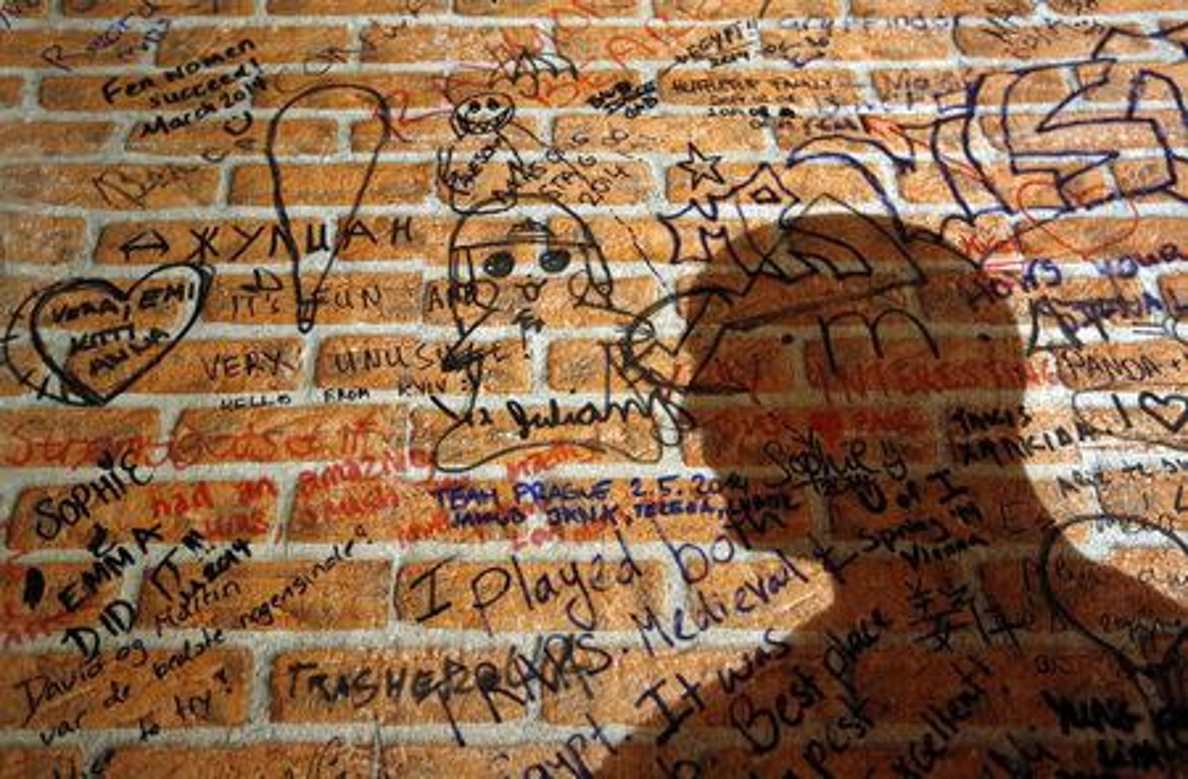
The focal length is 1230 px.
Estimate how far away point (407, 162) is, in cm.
116.0
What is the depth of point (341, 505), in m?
1.04
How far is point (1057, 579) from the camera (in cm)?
100.7
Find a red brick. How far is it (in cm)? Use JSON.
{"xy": [537, 587], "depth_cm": 101.2}
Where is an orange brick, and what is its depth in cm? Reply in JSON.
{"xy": [1001, 679], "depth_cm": 98.1}
